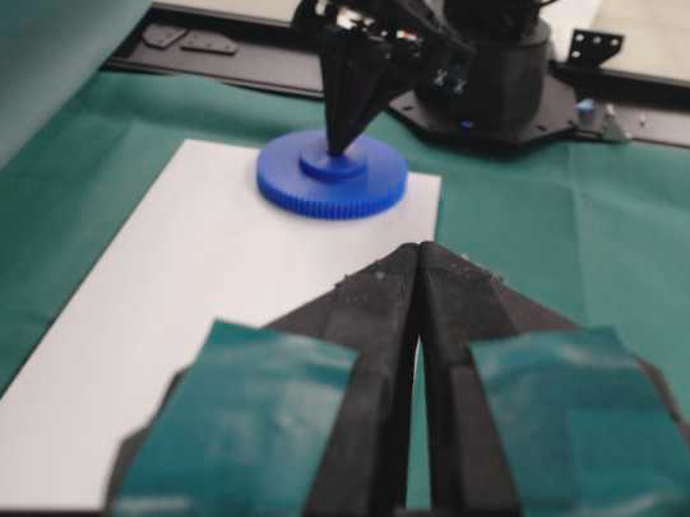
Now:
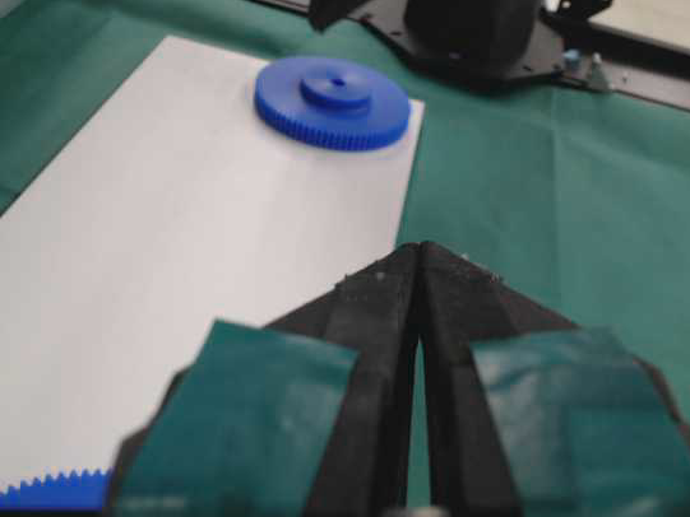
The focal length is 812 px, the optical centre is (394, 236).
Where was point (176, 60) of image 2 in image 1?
[195, 163]
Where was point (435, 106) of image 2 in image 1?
[452, 177]
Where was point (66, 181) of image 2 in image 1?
[97, 301]
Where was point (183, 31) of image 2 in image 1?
[200, 132]
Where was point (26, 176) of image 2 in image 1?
[58, 300]
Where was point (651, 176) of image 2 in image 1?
[676, 224]
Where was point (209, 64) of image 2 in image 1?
[228, 162]
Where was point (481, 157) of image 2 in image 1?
[501, 225]
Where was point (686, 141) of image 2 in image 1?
out of view
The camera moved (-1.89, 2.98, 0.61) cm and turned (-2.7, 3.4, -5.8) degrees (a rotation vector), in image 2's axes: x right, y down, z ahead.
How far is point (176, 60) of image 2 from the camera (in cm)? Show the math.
Match in image 1: (195, 163)
Lens distortion: small
Without the rotation = (195, 163) rotated by (2.7, -3.4, 5.8) degrees = (152, 100)
Shift in y = 100 − 60 = 40 px
Pixels from centre = 100 − 236 = -136 px
Depth = (focal length × move down − pixels from centre × move ahead) ÷ shift = (812 × 2.98 − (-136) × 0.61) ÷ 40 = (2419.76 − (-82.96)) ÷ 40 = 2502.72 ÷ 40 = 62.6 cm
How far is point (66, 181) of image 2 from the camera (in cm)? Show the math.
Match in image 1: (97, 301)
Lens distortion: small
Without the rotation = (97, 301) rotated by (2.7, -3.4, 5.8) degrees = (38, 230)
Shift in y = 230 − 181 = 49 px
Pixels from centre = 230 − 236 = -6 px
Depth = (focal length × move down − pixels from centre × move ahead) ÷ shift = (812 × 2.98 − (-6) × 0.61) ÷ 49 = (2419.76 − (-3.66)) ÷ 49 = 2423.42 ÷ 49 = 49.5 cm
